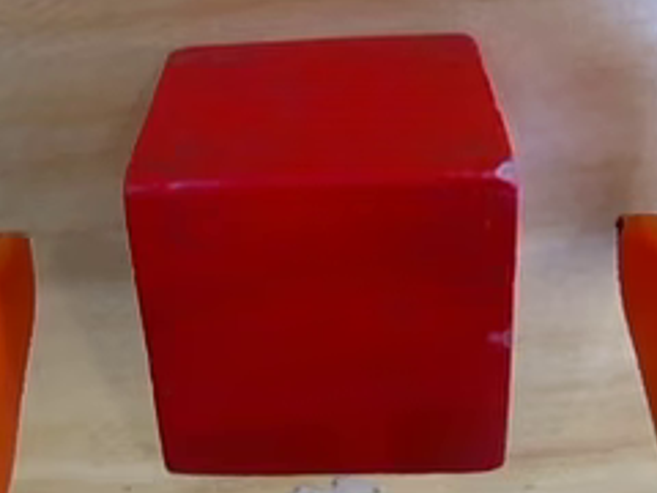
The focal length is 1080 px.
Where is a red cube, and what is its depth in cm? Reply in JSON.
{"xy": [321, 193], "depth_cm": 10.5}
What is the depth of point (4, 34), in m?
0.145
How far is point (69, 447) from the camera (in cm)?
18.1
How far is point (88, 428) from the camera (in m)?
0.178
